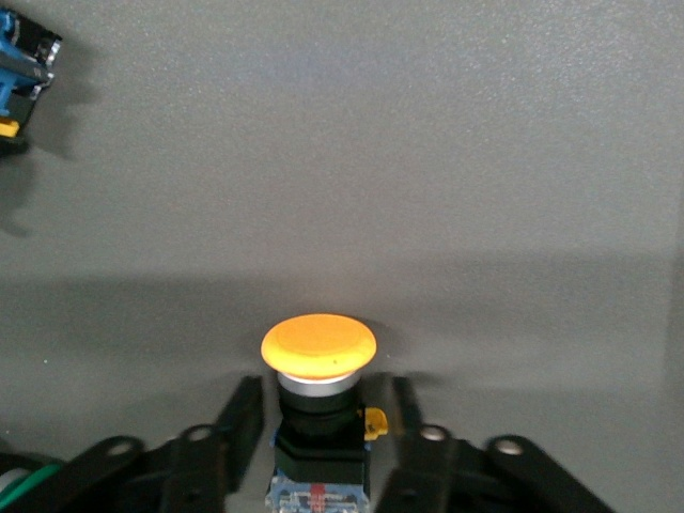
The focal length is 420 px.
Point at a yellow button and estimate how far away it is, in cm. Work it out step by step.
Position in the image: (314, 346)
Endpoints: (262, 346), (375, 346)
Apparent size = 375 - 262 = 113 px
True size ~ 3.9 cm
Depth = focal length * true size / apparent size = 420 * 3.9 / 113 = 14.5 cm
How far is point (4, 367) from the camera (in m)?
0.169
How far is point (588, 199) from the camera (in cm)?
14.6
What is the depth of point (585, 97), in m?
0.139
